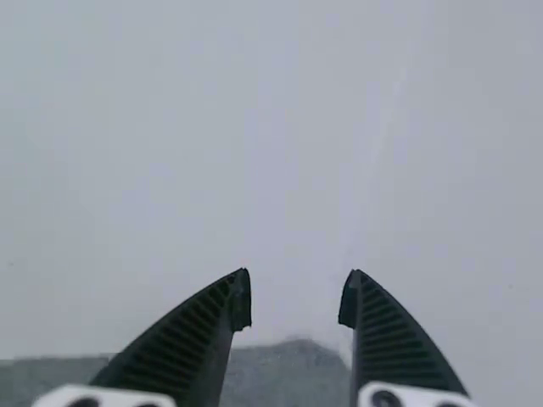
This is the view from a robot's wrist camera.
Give the depth of pixel x=85, y=171 relative to the camera. Round it. Tell me briefly.
Answer:
It's roughly 0.40 m from the lens.
please estimate depth for pixel x=393, y=249
Round it. Tell me briefly.
Answer:
The camera is 0.50 m from pixel x=393, y=249.
What's the distance from my viewpoint to pixel x=227, y=126? Round it. Tell me briefly.
Answer:
0.43 m, roughly.
What's the z-distance of pixel x=435, y=298 from the camera? Round it. Tell me briefly.
Answer:
Estimated at 0.45 m.
Please determine how far apart pixel x=85, y=171 and pixel x=203, y=120 are. Round it. Tell me briefly.
Answer:
Close to 0.13 m.
Kindly provide the distance between pixel x=435, y=298 and pixel x=227, y=126. Round it. Tell me briefly.
Answer:
Roughly 0.31 m.
How far back from the lens is pixel x=463, y=157? Round it. Tell me briefly.
Answer:
About 0.44 m from the camera.
